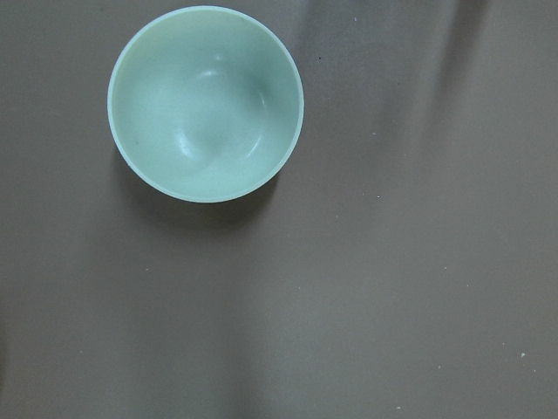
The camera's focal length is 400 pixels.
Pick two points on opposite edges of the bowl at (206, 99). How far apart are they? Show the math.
Physical size ≈ 13.4 cm
Edge pixels: (107, 104), (302, 104)
Apparent size = 302 - 107 = 195 px
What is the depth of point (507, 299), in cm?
34.2
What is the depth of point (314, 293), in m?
0.34
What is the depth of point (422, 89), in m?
0.34
